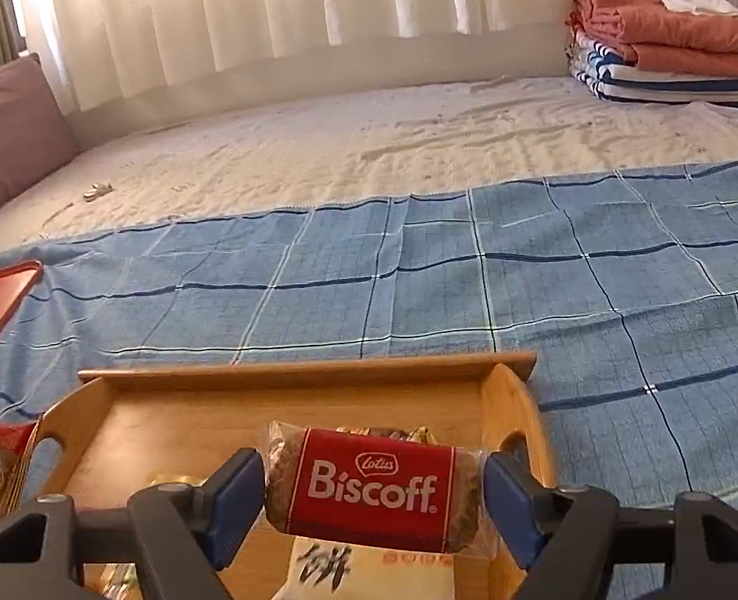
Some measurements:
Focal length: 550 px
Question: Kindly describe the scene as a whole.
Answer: A two-jawed gripper in the foreground holds a red and clear package over a wooden tray containing several other packets. The tray rests on a blue checked cloth, with a wrinkled beige covering beyond it. In the background are a pale curtain, a mauve cushion on the left and a stack of folded fabrics on the right.

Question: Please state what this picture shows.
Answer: The picture shows a gripper holding a packaged item above a wooden tray with other packets on it, set on a bed-like surface covered with cloth.

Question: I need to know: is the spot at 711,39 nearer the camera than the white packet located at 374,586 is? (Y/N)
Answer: N.

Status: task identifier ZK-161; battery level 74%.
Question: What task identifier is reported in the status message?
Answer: The reported task identifier is ZK-161.

